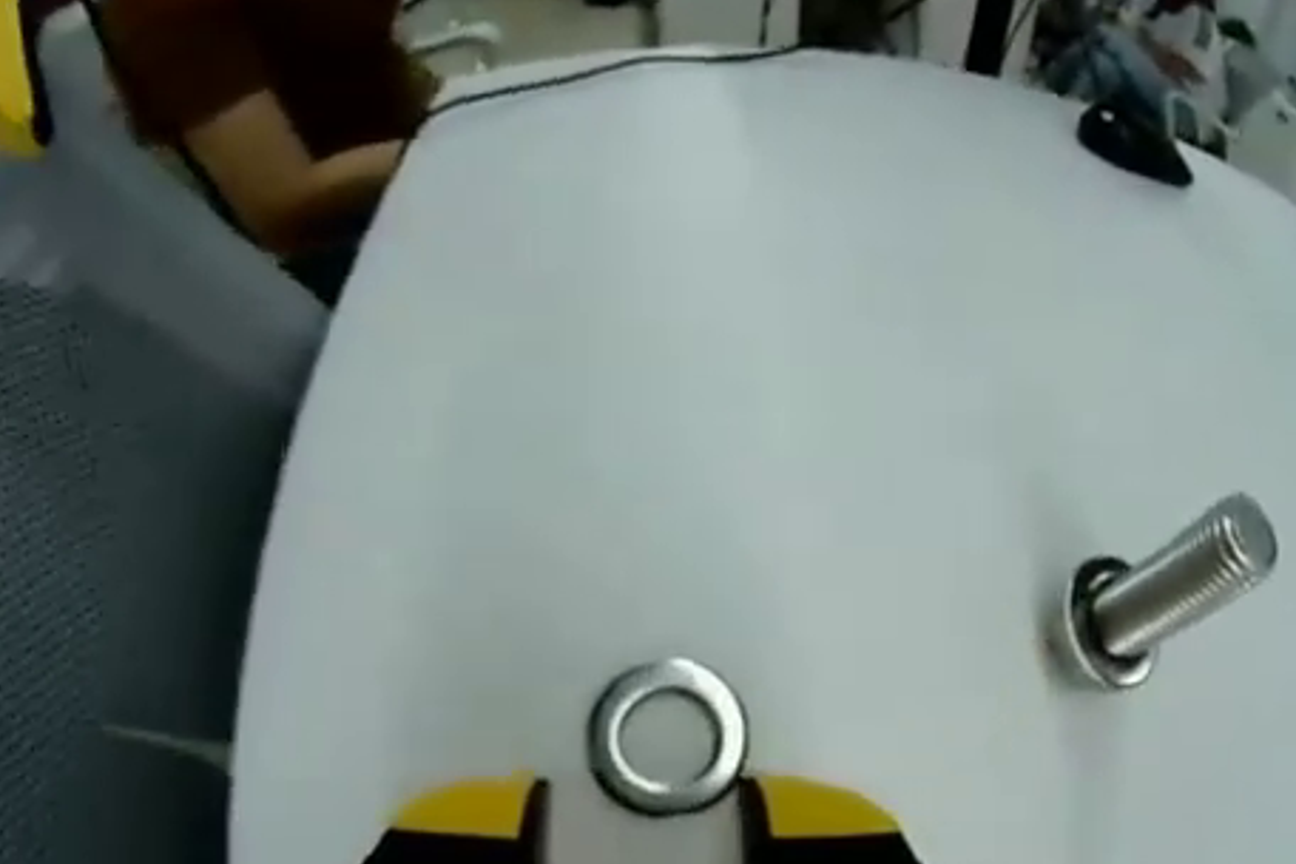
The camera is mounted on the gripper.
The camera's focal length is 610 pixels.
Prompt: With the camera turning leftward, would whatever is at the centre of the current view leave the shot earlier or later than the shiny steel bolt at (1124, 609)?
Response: Later.

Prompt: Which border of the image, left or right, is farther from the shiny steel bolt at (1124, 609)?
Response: Left.

